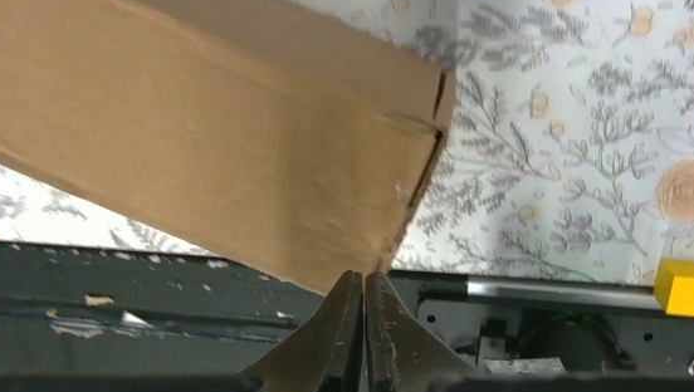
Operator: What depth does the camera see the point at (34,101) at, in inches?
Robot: ~6.5 in.
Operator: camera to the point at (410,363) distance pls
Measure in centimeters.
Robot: ~8.2 cm.
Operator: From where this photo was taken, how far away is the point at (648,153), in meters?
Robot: ~0.317 m.
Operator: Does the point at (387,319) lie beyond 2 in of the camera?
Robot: Yes.
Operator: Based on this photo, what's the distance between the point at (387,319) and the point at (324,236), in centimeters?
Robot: ~6.4 cm.
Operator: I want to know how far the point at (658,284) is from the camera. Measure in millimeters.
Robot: ~334 mm.
